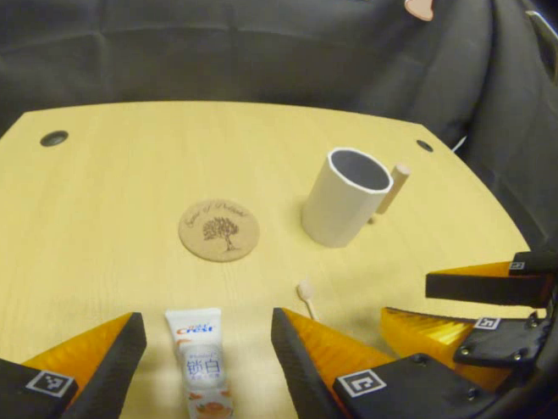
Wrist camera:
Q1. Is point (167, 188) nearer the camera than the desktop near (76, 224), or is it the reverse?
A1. desktop near (76, 224)

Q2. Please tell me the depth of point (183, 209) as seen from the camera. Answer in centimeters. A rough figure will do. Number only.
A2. 34

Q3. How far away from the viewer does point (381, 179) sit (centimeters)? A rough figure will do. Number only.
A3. 31

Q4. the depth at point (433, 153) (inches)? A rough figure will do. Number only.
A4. 28

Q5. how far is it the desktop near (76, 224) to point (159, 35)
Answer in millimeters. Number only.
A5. 638

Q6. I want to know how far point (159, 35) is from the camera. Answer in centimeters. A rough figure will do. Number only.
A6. 54

